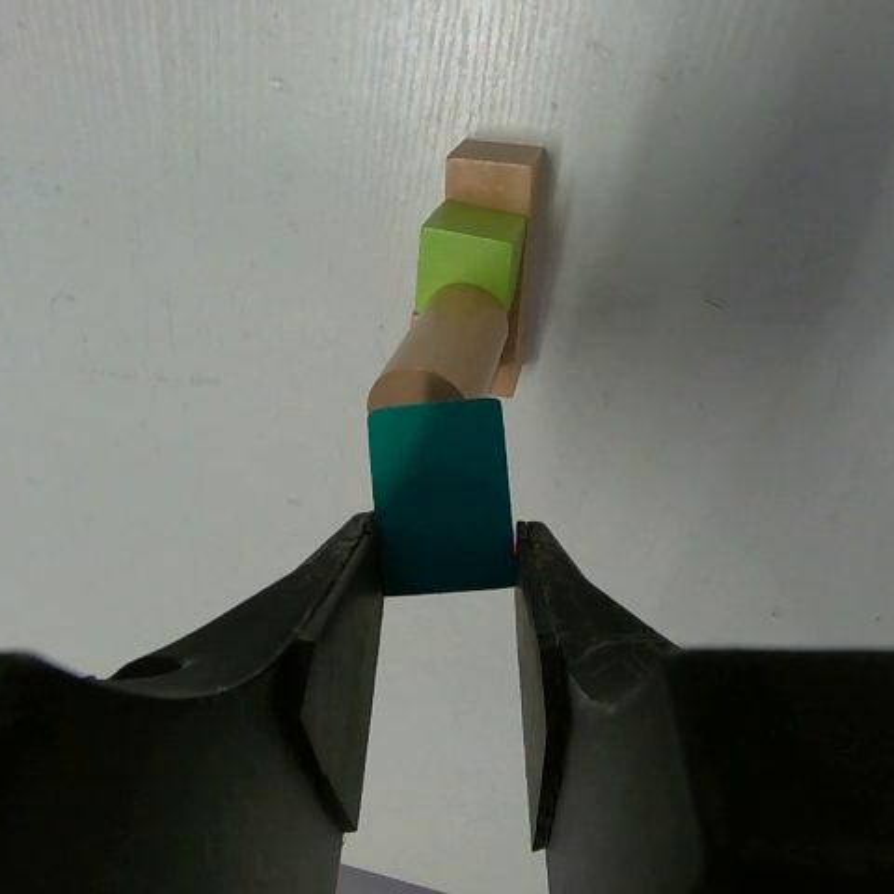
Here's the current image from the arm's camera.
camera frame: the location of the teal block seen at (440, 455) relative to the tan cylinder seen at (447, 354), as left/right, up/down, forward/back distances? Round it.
left: 0 inches, down: 1 inch and back: 1 inch
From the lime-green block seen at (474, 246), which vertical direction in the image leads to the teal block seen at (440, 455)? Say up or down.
down
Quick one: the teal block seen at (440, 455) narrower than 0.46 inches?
no
